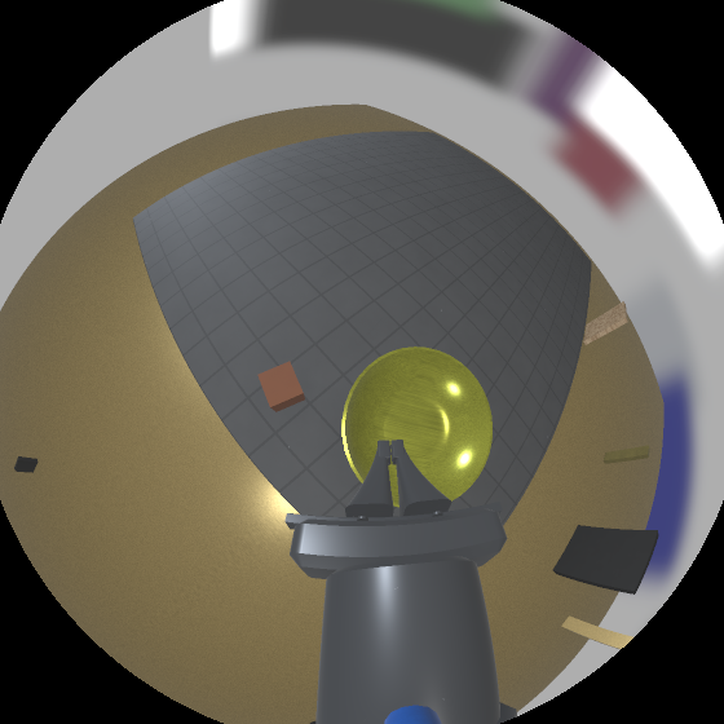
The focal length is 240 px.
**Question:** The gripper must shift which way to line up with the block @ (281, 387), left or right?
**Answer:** Left

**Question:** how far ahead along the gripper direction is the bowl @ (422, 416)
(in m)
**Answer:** Approx. 0.100 m

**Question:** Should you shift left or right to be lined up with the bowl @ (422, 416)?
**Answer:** Right

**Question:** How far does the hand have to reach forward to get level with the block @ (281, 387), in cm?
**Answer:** Approx. 7.4 cm

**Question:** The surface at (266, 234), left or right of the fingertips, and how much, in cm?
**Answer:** Left: 17.1 cm

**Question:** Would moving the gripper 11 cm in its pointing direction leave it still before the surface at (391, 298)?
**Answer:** Yes

